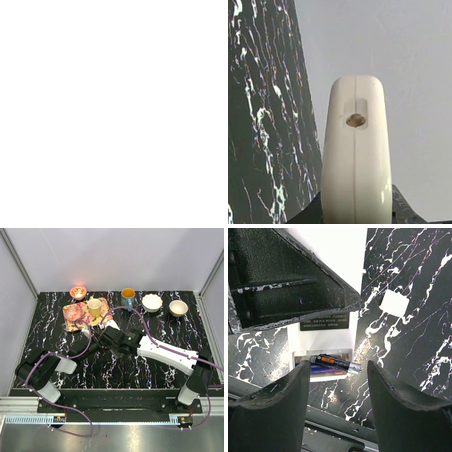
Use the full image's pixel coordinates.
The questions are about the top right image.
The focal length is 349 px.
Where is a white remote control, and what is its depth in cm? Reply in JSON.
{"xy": [355, 151], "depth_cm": 8.5}
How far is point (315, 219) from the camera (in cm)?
10.1
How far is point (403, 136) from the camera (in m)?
0.76
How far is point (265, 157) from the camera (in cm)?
44.6
